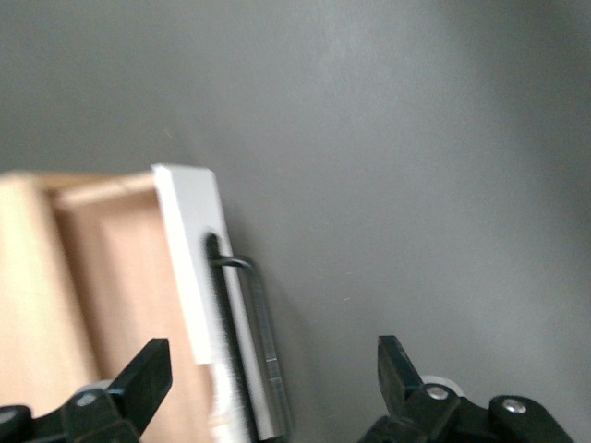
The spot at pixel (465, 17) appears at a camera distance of three hundred seventy-three millimetres.
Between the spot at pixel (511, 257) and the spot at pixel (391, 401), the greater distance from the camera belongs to the spot at pixel (511, 257).
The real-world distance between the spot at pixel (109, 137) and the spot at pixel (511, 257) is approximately five hundred three millimetres.
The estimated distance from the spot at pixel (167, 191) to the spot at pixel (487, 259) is three hundred forty-one millimetres.
